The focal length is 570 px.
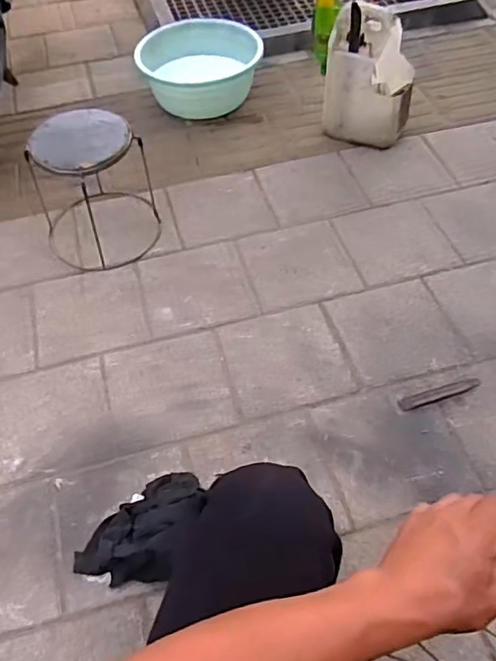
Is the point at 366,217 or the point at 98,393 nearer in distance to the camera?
the point at 98,393

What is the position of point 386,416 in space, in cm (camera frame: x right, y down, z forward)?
(26.7, 16.6, 110.7)

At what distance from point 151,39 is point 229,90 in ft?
0.92

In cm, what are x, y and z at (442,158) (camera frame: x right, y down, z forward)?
(53.0, -47.1, 156.4)

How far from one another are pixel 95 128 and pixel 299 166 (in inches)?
23.47

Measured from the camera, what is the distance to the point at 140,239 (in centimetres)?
138.8

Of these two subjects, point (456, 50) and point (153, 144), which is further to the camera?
point (456, 50)

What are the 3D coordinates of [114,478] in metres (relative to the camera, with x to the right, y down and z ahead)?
(-0.248, 0.273, 1.039)

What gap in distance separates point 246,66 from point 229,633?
1.57m

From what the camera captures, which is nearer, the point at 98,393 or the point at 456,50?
the point at 98,393

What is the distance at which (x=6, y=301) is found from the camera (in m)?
1.30

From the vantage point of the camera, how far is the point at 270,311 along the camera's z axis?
4.174 ft

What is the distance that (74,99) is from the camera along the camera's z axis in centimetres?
173.1

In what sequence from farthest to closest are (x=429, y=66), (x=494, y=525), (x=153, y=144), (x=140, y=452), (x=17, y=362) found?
1. (x=429, y=66)
2. (x=153, y=144)
3. (x=17, y=362)
4. (x=140, y=452)
5. (x=494, y=525)

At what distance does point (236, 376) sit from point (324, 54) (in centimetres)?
89.5

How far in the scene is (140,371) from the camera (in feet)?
3.84

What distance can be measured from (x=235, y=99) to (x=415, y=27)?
31.51 inches

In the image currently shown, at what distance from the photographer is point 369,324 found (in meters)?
1.25

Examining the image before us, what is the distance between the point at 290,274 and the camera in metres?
1.34

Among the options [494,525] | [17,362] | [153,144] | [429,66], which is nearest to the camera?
[494,525]

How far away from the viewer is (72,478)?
1038mm

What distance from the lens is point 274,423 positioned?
43.40 inches

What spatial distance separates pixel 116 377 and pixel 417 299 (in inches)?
26.93
